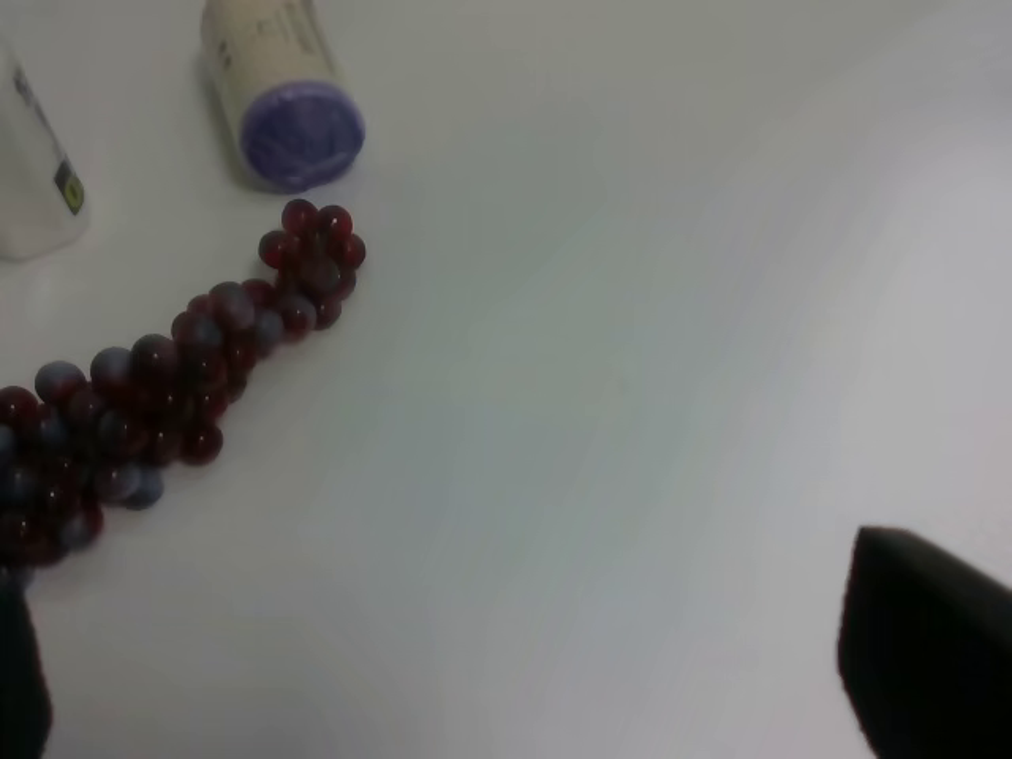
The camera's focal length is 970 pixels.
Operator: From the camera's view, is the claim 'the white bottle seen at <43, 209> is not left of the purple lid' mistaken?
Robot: yes
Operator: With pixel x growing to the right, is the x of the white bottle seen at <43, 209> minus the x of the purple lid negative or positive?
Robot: negative
